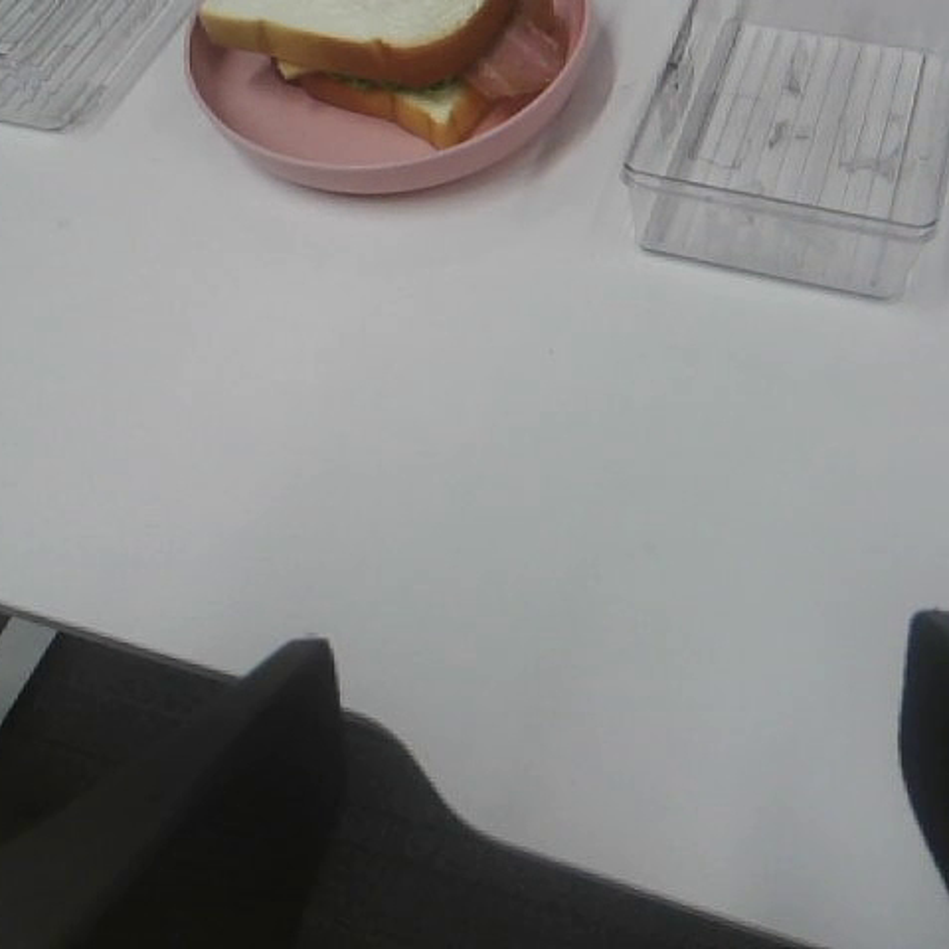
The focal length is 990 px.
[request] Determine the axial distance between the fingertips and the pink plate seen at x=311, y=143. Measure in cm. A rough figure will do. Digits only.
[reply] 40
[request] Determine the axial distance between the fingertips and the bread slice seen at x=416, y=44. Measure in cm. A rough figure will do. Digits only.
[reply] 39
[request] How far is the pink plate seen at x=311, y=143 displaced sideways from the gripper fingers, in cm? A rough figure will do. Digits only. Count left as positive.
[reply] 13
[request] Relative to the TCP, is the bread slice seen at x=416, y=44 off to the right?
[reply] Nope.
